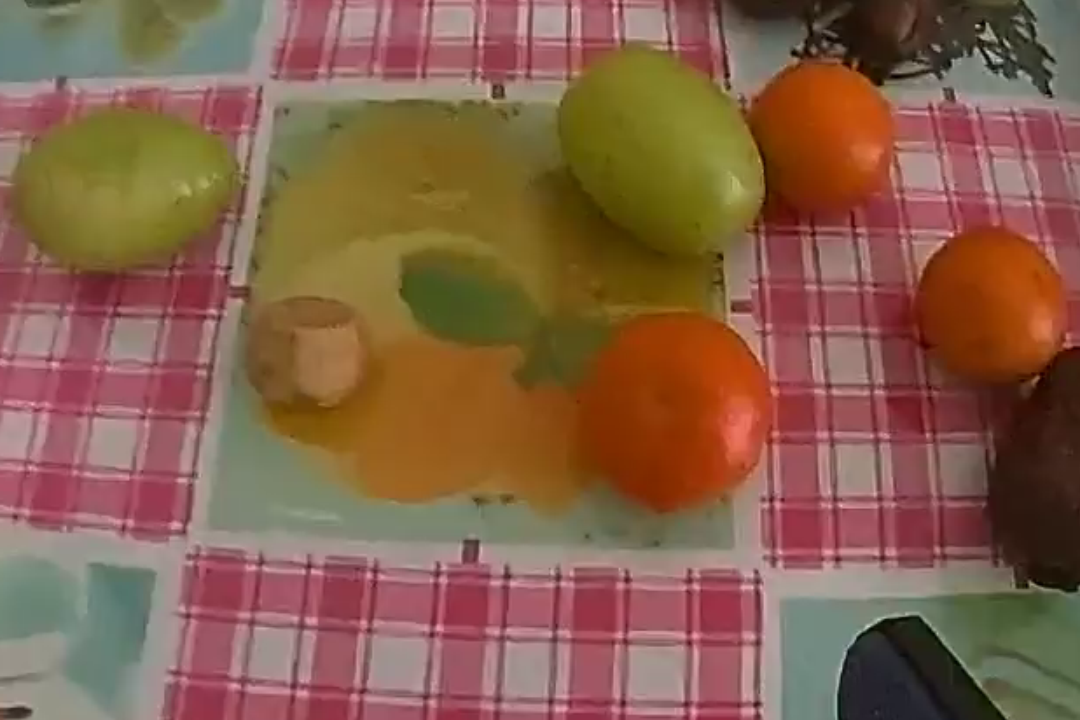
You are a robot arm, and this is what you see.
Which direction, right or left as seen in the image, should the green fruit at pixel <652, 140> be nudged to get it closer to the dark wrinkled fruit at pixel <1070, 456>? right
Suppose the green fruit at pixel <652, 140> is centered in the frame; which way should the camera turn to center the small brown nut-like fruit at pixel <303, 353> instead, left or right? left
Which object has less sideways clearance from the picture's left border, the small brown nut-like fruit at pixel <303, 353> or the orange at pixel <673, 394>? the small brown nut-like fruit
Which way should the wrist shift in the image, left or right, to go from hovering above the orange at pixel <673, 394> to hovering above the dark wrinkled fruit at pixel <1070, 456>? right
